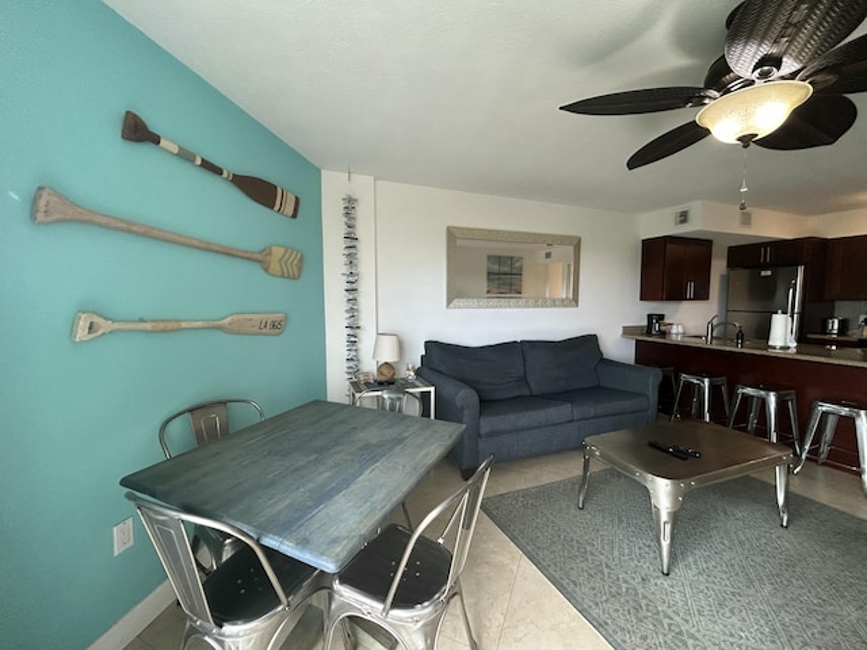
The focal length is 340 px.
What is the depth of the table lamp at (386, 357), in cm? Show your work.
Endpoints: (386, 332), (386, 382)
Actual size ≈ 39.6 cm
Apparent size = 382 - 332 = 50 px
Distance = focal length · actual size / apparent size = 340 · 39.6 / 50 = 269.3 cm
